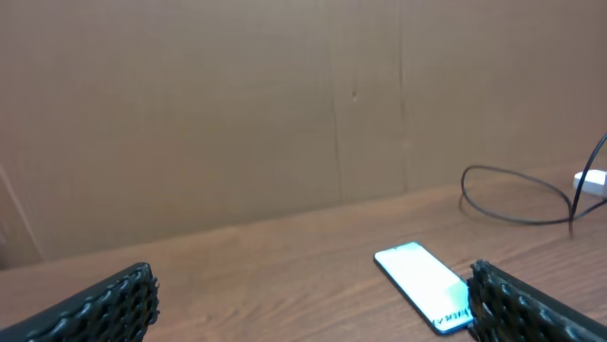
Would the hand remain short of the phone following a 40 centimetres forward move along its axis? Answer yes or no.

No

If you want to line up with the phone, is it a left or a right move?

Right

Using the camera on the wrist, should the hand be nudged up or down to point right at the phone?

Down

